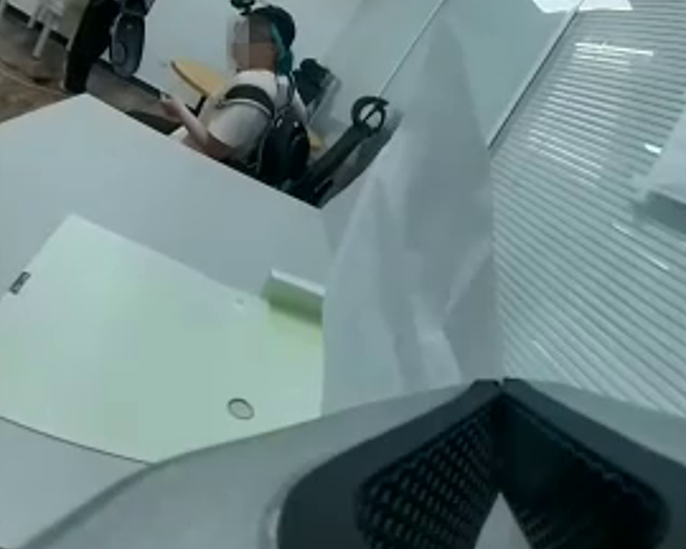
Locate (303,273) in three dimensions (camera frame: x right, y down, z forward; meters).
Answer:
(-0.079, -0.002, 0.821)

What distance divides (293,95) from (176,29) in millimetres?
2893

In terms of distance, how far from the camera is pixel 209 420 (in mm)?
420

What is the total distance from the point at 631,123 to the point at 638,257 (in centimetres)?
32.7

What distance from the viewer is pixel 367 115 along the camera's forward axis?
1771mm

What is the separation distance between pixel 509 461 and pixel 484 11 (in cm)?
181.3

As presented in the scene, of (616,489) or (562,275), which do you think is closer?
(616,489)

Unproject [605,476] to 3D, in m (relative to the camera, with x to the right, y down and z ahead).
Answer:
(0.046, 0.042, 0.060)

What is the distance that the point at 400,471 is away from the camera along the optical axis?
7.8 cm

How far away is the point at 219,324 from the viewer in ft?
1.829

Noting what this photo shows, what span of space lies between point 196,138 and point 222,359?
1255 millimetres

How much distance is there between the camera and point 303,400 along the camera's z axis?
504mm

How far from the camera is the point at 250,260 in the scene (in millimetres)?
759

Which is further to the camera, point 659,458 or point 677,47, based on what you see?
point 677,47

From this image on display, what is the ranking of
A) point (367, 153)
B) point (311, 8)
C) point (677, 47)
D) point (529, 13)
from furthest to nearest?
point (311, 8), point (367, 153), point (529, 13), point (677, 47)

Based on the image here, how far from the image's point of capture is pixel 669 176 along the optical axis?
0.525 m

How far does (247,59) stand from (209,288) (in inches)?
48.45

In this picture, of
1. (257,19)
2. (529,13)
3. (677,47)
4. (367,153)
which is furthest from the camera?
(367,153)

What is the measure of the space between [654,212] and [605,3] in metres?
0.724

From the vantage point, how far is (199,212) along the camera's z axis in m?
0.814

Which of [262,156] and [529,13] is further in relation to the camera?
[262,156]

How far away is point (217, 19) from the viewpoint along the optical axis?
3.568 metres

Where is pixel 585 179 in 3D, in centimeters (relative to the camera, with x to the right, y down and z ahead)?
(53.1, -20.5, 72.0)
